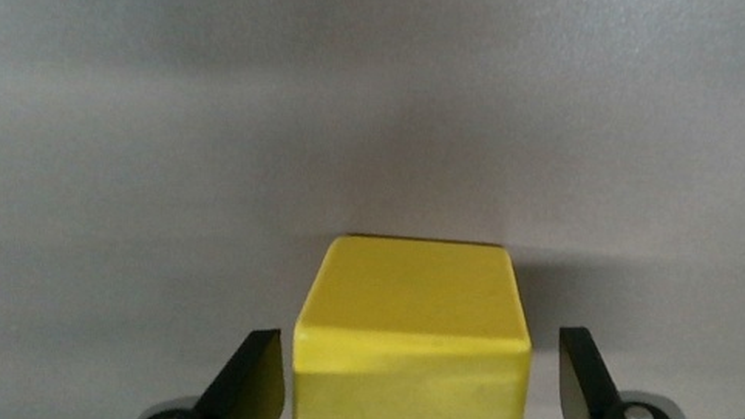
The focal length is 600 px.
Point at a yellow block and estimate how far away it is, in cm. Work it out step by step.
Pixel: (413, 347)
Edge pixels: (294, 368), (527, 368)
Size in pixels = 527 - 294 = 233 px
Actual size ~ 4.8 cm
Depth = focal length * actual size / size in pixels = 600 * 4.8 / 233 = 12.4 cm
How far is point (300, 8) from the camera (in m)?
0.151
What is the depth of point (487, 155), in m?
0.162
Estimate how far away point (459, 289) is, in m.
0.143
